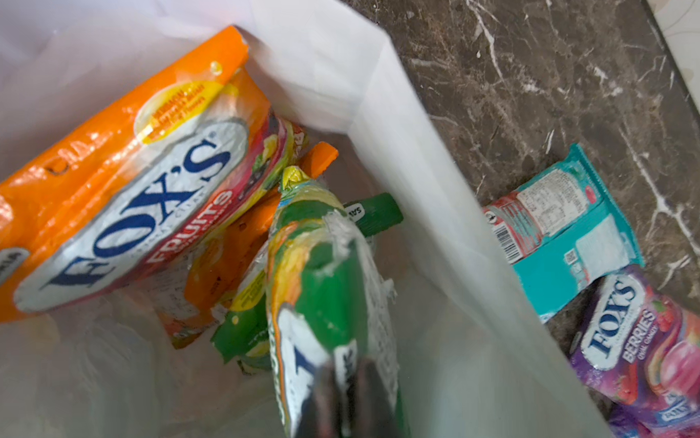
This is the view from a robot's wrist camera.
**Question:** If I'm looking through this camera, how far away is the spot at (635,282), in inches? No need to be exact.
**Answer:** About 15 inches

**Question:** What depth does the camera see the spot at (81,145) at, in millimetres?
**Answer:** About 99 millimetres

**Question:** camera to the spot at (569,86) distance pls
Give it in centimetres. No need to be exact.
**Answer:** About 38 centimetres

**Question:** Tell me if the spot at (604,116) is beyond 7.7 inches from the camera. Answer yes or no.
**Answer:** Yes

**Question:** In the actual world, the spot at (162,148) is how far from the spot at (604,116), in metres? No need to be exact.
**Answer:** About 0.46 metres

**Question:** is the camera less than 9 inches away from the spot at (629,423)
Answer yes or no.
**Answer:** No

